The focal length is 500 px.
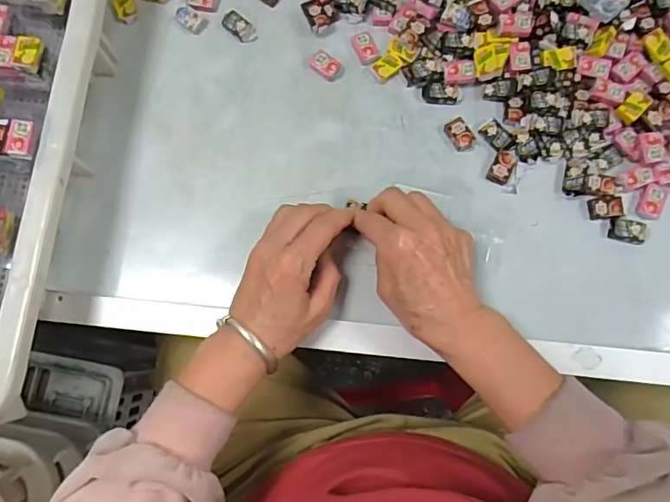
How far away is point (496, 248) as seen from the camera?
16.33 inches

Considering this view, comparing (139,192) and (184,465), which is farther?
(139,192)

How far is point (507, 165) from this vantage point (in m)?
0.417

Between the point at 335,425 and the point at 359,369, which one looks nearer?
the point at 335,425

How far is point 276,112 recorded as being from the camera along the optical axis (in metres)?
0.438

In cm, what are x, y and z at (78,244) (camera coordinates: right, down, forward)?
(-21.9, -0.6, 42.2)

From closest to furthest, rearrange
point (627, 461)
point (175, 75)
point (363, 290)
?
point (627, 461)
point (363, 290)
point (175, 75)

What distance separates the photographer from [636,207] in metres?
0.414

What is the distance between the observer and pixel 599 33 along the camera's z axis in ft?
1.376

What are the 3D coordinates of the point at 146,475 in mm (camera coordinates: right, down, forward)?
(-113, 134, 296)

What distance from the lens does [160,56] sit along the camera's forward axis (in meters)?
0.450

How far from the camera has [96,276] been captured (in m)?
0.412

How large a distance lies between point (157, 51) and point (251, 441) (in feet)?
1.192

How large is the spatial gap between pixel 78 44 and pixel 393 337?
1.089ft

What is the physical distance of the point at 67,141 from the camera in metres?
0.370

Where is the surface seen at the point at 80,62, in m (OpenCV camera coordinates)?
(-0.195, -0.144, 0.378)

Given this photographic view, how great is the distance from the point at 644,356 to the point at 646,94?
0.686ft

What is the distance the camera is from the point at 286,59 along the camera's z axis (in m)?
0.447

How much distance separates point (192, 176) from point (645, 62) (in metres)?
0.389

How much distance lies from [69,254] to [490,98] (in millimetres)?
381

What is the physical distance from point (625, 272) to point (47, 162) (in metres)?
0.452

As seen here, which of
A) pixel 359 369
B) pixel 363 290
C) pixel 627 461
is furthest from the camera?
pixel 359 369

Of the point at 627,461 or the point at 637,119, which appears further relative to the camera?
the point at 637,119
